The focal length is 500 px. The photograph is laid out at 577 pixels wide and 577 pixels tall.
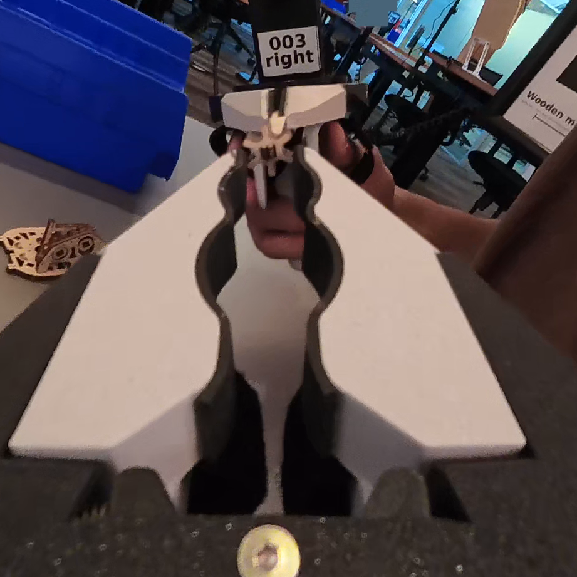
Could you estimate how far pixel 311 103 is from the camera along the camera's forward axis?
0.202 metres

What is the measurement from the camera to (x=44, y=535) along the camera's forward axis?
55 mm

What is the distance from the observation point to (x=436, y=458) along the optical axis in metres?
0.068

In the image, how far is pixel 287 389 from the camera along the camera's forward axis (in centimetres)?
33.7

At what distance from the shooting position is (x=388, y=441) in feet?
0.232

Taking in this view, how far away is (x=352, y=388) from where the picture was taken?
7.4 cm

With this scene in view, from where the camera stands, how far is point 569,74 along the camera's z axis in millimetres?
561

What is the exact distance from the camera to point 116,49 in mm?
512

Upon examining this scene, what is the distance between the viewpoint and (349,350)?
79mm
